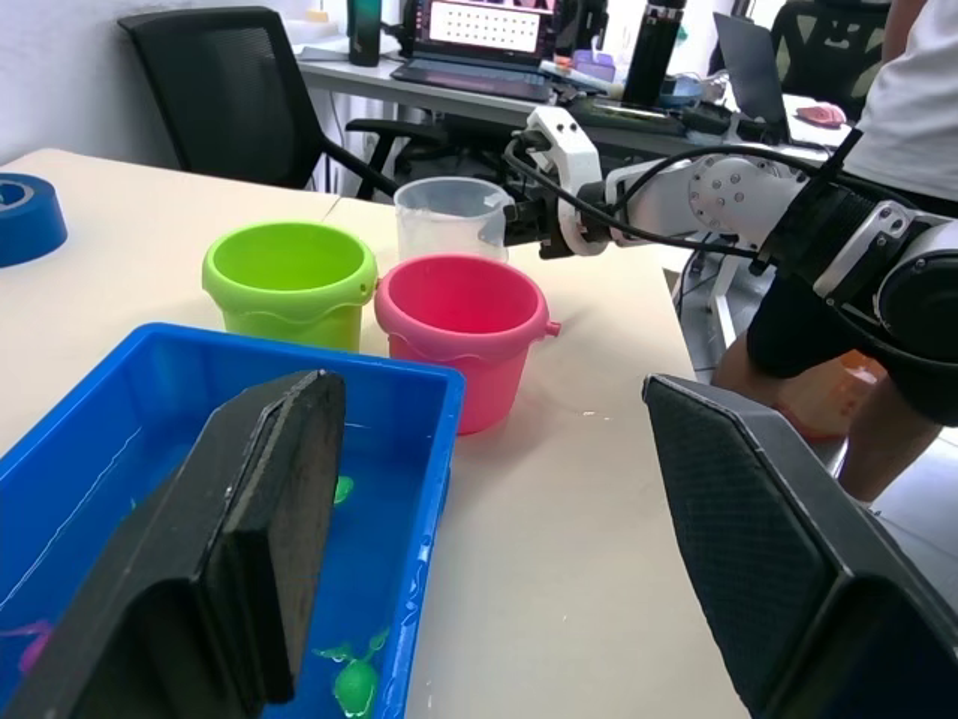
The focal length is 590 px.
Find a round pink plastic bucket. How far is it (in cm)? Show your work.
Location: (467, 313)
Opposite edges: (411, 261), (518, 382)
Apparent size = sqrt((518 - 411)^2 + (382 - 261)^2) = 162 px
Real size: about 11.9 cm
Distance = focal length * real size / apparent size = 590 * 11.9 / 162 = 43.3 cm
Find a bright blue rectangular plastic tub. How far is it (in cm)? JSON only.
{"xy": [127, 423], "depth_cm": 34.0}
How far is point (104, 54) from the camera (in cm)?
85.5
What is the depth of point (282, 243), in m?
0.467
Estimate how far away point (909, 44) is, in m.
0.780
